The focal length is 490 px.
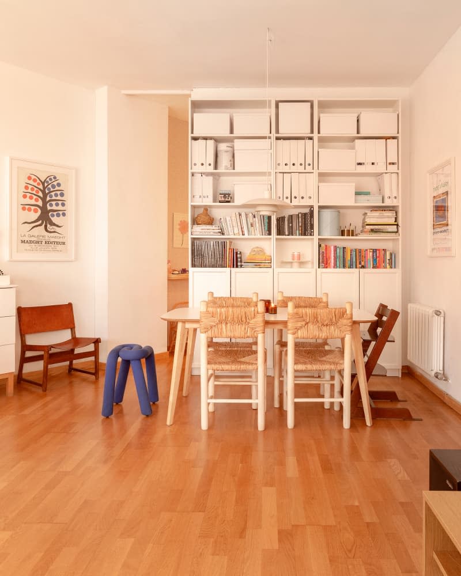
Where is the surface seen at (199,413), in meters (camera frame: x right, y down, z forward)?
(-0.24, 0.98, 3.84)

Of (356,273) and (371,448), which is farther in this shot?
(356,273)

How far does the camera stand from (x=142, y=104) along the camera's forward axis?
5.83m

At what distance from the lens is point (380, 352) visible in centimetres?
377

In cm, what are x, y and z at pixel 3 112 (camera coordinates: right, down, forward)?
(-222, -171, 481)

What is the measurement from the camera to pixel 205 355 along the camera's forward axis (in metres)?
3.41

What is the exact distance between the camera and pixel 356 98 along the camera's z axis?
5184mm

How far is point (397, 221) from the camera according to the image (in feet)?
17.0

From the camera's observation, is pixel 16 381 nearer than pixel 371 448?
No

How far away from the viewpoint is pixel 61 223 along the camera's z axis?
5.30 metres

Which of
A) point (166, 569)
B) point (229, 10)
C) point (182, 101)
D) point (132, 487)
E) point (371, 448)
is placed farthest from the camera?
point (182, 101)

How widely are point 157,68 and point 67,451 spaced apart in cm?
370

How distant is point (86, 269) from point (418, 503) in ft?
13.9

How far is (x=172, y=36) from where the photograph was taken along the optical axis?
13.7 ft

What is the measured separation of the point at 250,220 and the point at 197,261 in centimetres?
72

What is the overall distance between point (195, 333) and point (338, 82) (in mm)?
3056

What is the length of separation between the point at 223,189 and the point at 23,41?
2.34m

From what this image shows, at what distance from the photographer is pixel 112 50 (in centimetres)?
449

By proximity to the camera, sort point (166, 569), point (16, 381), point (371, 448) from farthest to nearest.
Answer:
point (16, 381), point (371, 448), point (166, 569)

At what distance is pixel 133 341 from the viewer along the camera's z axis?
5.79 metres

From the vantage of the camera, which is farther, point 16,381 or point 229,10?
point 16,381

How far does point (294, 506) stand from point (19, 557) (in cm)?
118

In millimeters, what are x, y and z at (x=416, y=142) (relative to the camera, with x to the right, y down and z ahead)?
(1912, -1497, 5066)
